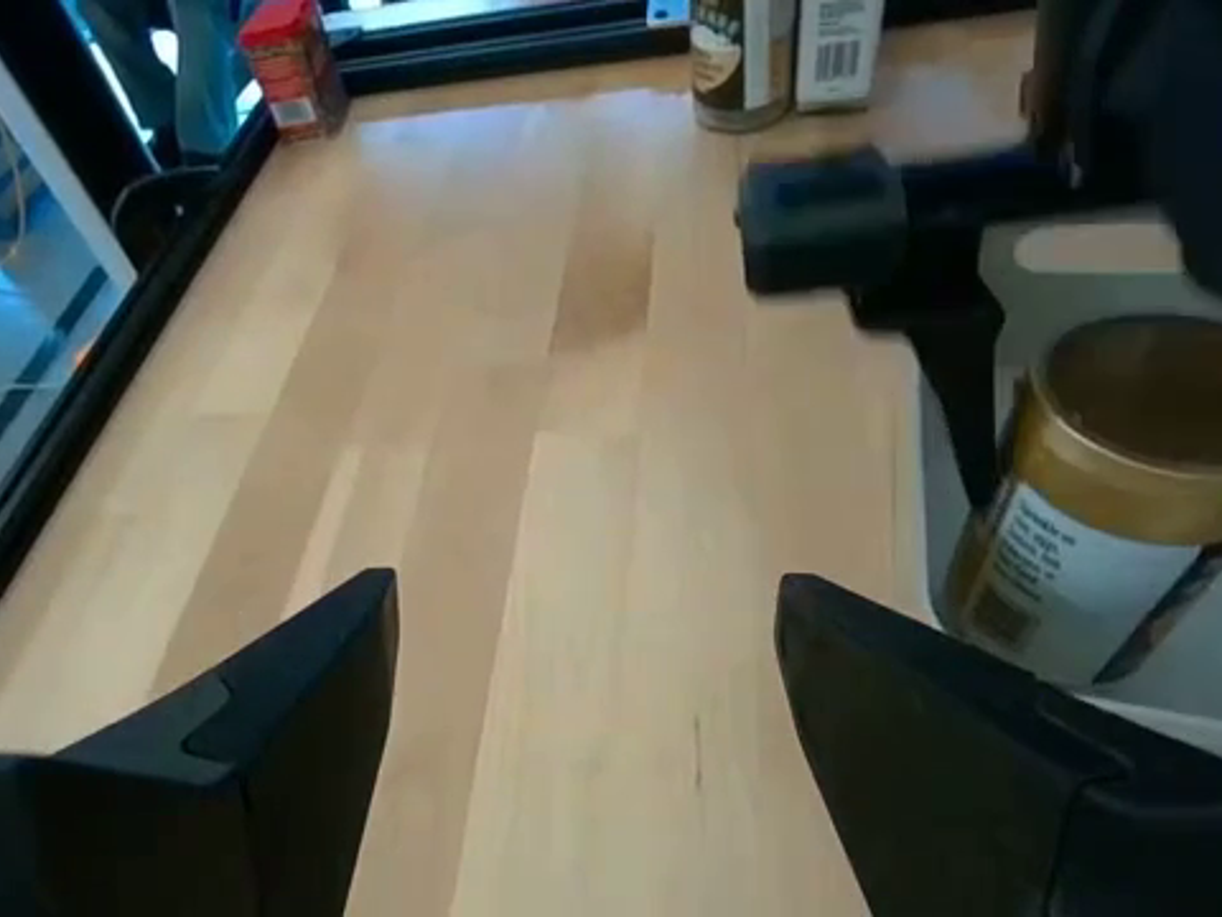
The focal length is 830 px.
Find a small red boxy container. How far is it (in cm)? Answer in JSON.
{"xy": [288, 72], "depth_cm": 57.3}
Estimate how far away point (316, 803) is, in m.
0.076
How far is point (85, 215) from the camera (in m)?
1.321
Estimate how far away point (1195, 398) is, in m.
0.187
